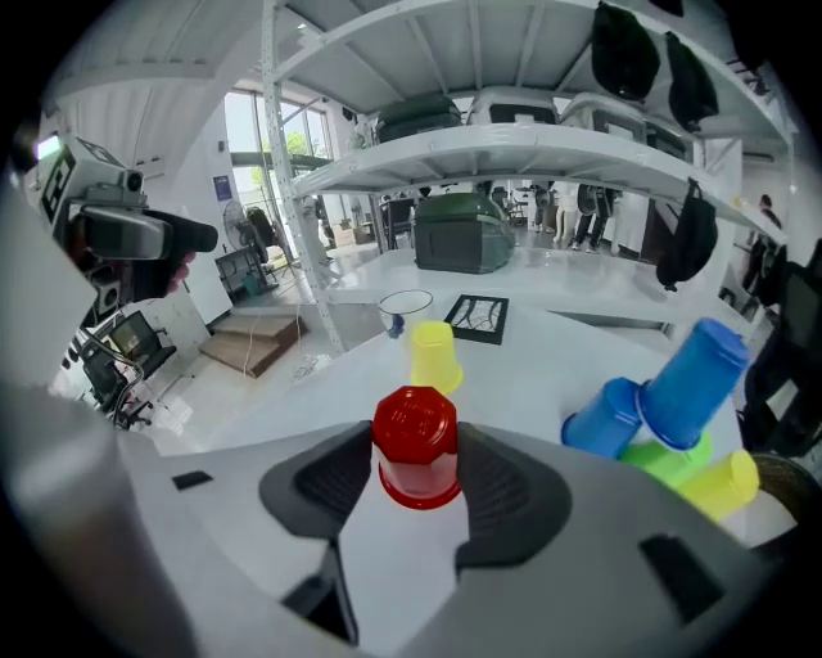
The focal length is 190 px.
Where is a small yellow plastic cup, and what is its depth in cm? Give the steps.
Position in the image: (434, 366)
Edges: (412, 357), (456, 357)
Apparent span = 456 - 412 = 44 px
Real span ~ 5.3 cm
Depth = focal length * real span / apparent span = 190 * 5.3 / 44 = 22.9 cm
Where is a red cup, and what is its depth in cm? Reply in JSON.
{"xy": [415, 422], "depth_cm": 9.8}
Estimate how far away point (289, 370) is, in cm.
134.7
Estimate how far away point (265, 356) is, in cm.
139.1
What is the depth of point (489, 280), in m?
0.541
